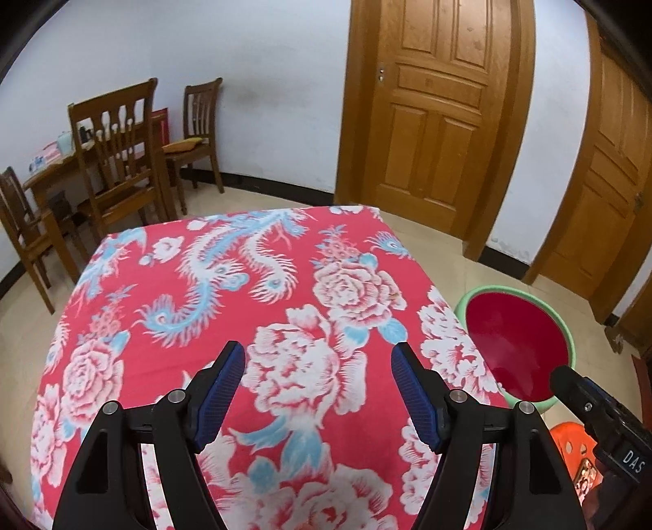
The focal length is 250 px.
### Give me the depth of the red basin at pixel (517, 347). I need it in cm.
approximately 38.9 centimetres

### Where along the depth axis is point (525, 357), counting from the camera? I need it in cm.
approximately 36.9 centimetres

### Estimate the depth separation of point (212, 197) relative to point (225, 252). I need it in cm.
approximately 138.7 centimetres

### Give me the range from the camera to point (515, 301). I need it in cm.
approximately 37.2 centimetres

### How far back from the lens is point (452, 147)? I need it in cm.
approximately 120.2 centimetres

